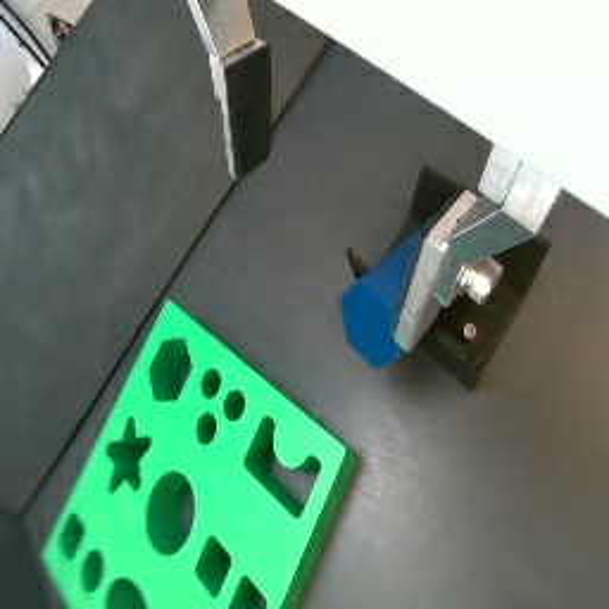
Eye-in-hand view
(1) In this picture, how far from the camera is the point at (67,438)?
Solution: 18.0 in
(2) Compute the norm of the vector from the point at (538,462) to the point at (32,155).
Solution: 21.2 in
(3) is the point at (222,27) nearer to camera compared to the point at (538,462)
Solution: yes
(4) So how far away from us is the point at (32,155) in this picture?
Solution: 15.9 in
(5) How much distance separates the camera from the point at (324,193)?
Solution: 16.8 in
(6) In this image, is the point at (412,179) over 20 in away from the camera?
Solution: no
